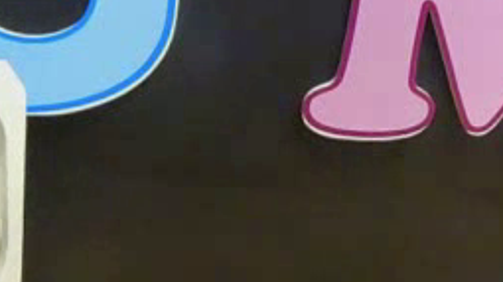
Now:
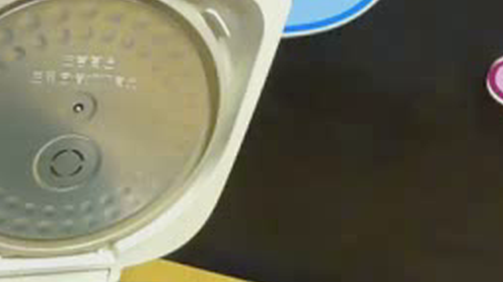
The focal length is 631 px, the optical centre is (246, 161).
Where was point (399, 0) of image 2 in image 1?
[189, 48]
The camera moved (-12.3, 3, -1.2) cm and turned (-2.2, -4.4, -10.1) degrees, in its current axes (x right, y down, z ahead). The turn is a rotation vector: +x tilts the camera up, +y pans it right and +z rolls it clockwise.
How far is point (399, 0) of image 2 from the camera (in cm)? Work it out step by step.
Match in image 1: (189, 48)
Lens distortion: too large to triangulate
Estimated depth ≈ 52.7 cm
